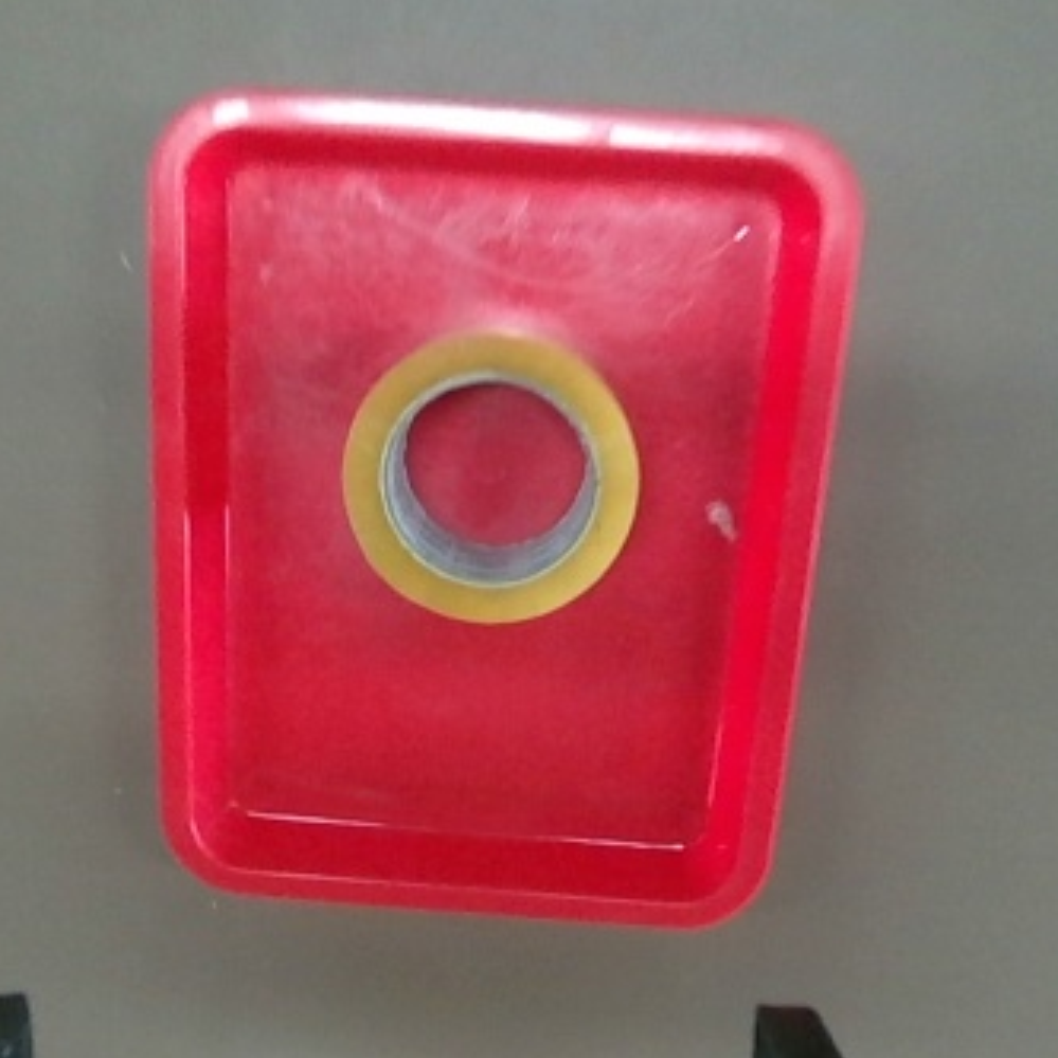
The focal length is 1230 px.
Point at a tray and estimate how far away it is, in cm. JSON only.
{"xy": [748, 741], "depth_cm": 52.2}
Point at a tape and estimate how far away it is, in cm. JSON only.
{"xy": [490, 478], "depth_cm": 51.6}
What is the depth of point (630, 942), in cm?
57.7
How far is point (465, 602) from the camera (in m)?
0.483
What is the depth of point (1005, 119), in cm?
46.4
